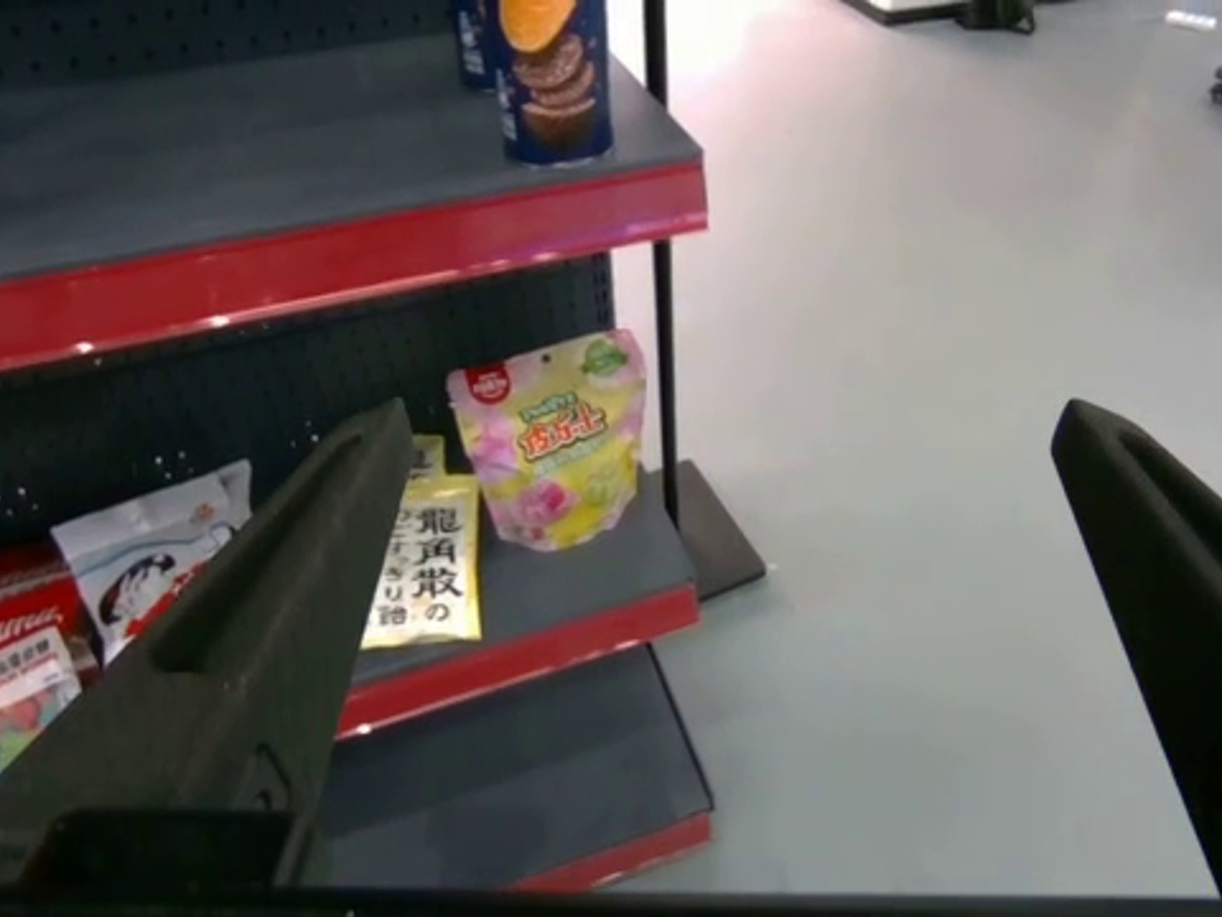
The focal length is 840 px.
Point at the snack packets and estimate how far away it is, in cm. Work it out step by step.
Location: (540, 439)
Edge pixels: (473, 470), (643, 423)
Size in pixels = sqrt((643 - 473)^2 + (470 - 423)^2) = 176 px
Real size ≈ 16.1 cm
Distance = focal length * real size / size in pixels = 840 * 16.1 / 176 = 76.8 cm
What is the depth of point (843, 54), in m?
2.94
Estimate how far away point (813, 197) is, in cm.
226.7
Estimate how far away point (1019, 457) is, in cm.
164.0
